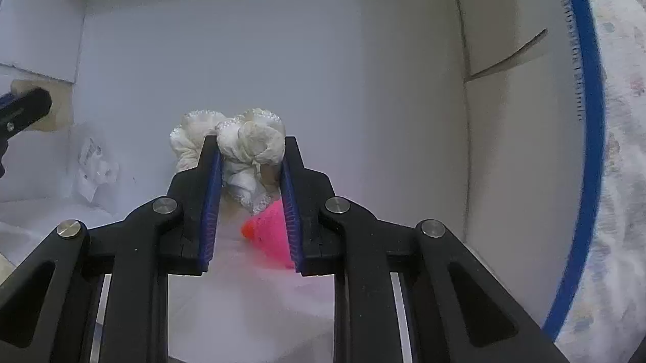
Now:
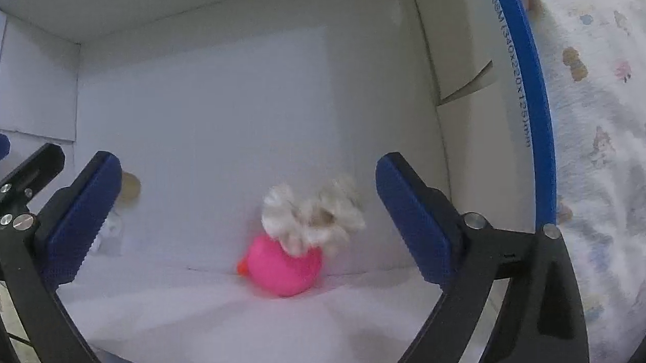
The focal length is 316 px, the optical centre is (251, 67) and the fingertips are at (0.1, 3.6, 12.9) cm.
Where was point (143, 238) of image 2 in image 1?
[139, 189]
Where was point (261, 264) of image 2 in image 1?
[271, 231]
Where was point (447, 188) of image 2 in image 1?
[465, 171]
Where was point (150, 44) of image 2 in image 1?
out of view
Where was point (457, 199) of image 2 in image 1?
[477, 185]
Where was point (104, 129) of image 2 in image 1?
[106, 70]
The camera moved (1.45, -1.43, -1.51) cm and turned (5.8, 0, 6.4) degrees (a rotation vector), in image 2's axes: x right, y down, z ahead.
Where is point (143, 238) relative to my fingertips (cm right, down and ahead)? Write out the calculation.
Same point in image 1: (139, 189)
Lens distortion: too large to triangulate
Estimated depth ≈ 22.1 cm
Right of the camera ≈ -8.9 cm
Down from the camera ≈ 14.1 cm
From the fingertips = (right, down, depth) - fingertips = (-8.9, 14.1, 22.1) - (0.1, 3.6, 12.9) = (-9.0, 10.5, 9.2) cm
Between the fingers? no
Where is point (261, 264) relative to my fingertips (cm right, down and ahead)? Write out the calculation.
Same point in image 1: (271, 231)
Lens distortion: large, but it mostly cancels out here
With the camera's turn undone = (271, 231) rotated by (-5.8, 0, -6.4) degrees = (293, 270)
Parallax in x = 293 - 261 = 32 px
Pixels from centre = 293 - 251 = 42 px
Depth = (focal length × move right - pixels from centre × move ahead) / parallax = (316 × 1.45 - 42 × (-1.51)) / 32 = (458.2 - (-63.42)) / 32 = 521.62 / 32 = 16.3 cm
Right of the camera ≈ 0.6 cm
Down from the camera ≈ 11.9 cm
From the fingertips = (right, down, depth) - fingertips = (0.6, 11.9, 16.3) - (0.1, 3.6, 12.9) = (0.5, 8.3, 3.4) cm
Between the fingers? no
